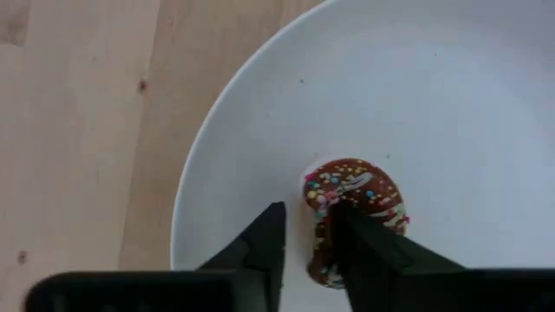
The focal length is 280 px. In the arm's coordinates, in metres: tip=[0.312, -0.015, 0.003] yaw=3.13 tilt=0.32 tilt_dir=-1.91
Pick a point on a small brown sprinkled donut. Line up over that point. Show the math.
Small brown sprinkled donut: pixel (355, 199)
Where the gripper would land: (305, 207)
Offset right in the image: about 0.016 m
Offset up in the image: about 0.004 m
Image right, in the arm's axes = (cos(yaw), sin(yaw)) = (cos(3.13), sin(3.13)) = (-1.000, 0.012)
Image up, in the arm's axes = (-sin(yaw), cos(yaw)) = (-0.012, -1.000)
Move = offset right * image right + offset up * image up = 0.016 * (-1.000, 0.012) + 0.004 * (-0.012, -1.000) = (-0.016, -0.004) m
Goal = tip + move = (0.312, -0.015) + (-0.016, -0.004) = (0.296, -0.019) m
Length of the move = sqrt((-0.016)^2 + (-0.004)^2) = 0.016 m
Already lined up (within 0.02 m)? 0.016 < 0.02, so yes
